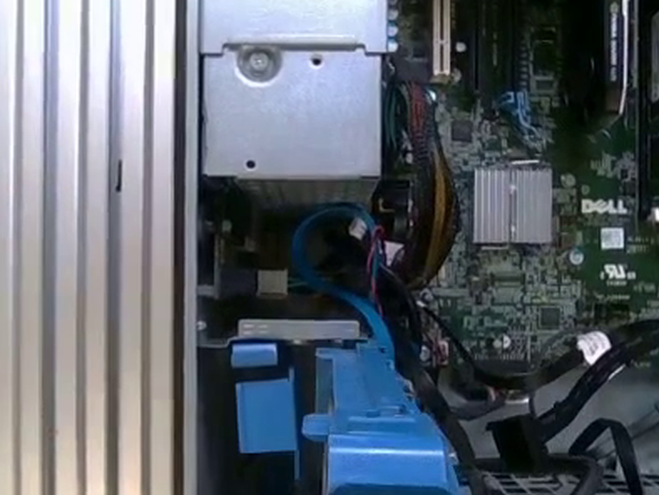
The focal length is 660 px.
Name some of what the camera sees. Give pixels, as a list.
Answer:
- blue cable [300, 246]

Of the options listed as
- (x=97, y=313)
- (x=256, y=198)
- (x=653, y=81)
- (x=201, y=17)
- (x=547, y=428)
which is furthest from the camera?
(x=97, y=313)

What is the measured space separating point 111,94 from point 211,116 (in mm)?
196

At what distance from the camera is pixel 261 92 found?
0.235 m

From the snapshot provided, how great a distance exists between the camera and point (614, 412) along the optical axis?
0.382m

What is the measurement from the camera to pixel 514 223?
372 mm

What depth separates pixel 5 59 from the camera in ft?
1.312

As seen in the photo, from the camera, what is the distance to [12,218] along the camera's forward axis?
1.295 ft

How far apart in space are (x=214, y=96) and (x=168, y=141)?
0.578 ft

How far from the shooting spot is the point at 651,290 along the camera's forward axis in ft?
1.241

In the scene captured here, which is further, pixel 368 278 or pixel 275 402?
pixel 368 278

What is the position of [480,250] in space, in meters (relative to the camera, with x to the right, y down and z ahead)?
(0.085, 0.002, 0.374)

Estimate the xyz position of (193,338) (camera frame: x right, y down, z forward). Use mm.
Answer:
(-46, 31, 222)

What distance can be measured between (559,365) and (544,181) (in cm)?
10.3

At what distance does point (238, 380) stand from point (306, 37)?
12.4cm

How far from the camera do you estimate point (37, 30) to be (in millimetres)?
402

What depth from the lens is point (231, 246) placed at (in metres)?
0.265

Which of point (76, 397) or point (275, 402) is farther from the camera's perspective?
point (76, 397)
